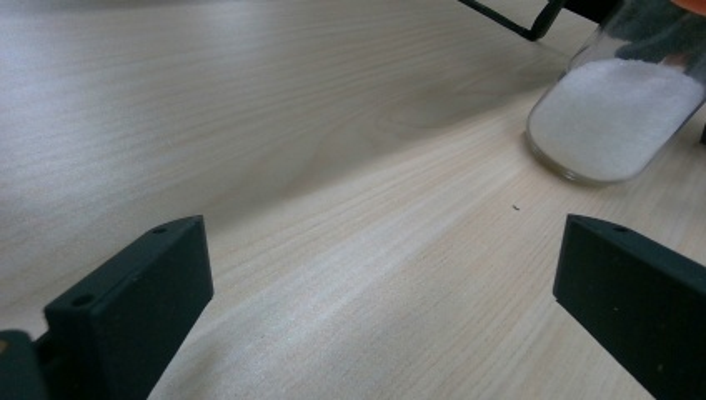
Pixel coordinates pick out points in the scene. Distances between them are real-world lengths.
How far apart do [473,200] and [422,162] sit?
0.032 meters

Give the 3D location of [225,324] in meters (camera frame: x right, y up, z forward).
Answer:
(-0.038, -0.038, 0.109)

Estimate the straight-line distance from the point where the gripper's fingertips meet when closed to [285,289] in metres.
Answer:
0.042

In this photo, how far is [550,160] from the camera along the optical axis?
0.200m

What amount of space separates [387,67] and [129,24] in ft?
0.543

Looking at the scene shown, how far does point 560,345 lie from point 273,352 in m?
0.102

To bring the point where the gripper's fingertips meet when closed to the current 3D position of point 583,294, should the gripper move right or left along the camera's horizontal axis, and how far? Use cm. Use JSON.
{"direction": "right", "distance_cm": 4.2}

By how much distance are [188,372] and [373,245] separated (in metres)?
0.075

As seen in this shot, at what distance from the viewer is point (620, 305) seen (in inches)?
2.83

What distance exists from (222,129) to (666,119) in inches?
8.20

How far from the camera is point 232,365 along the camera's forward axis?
0.334ft

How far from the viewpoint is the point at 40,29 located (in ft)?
0.635

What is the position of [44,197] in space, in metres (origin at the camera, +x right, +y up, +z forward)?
(-0.108, 0.001, 0.125)

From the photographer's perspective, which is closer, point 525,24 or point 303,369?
point 303,369

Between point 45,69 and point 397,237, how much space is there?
18.5 cm

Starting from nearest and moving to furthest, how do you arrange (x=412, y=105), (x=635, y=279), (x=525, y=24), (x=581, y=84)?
(x=635, y=279), (x=581, y=84), (x=412, y=105), (x=525, y=24)

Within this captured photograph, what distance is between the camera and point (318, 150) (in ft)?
0.576

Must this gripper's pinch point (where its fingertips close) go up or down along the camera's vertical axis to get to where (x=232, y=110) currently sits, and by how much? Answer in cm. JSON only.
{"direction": "up", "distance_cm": 5.1}

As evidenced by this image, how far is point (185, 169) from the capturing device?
14.8 centimetres

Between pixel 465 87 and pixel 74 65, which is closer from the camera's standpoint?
pixel 74 65

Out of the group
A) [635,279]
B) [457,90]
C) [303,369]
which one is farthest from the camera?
[457,90]

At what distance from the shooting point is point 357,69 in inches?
9.58

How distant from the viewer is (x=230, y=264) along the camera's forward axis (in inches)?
4.86

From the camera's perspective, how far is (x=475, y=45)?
12.74 inches

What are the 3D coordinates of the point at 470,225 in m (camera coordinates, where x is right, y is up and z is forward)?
(0.054, -0.012, 0.163)

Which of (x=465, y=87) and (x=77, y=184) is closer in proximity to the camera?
(x=77, y=184)

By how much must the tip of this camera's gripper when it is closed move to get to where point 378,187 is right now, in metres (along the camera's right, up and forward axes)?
(0.002, 0.012, 0.054)
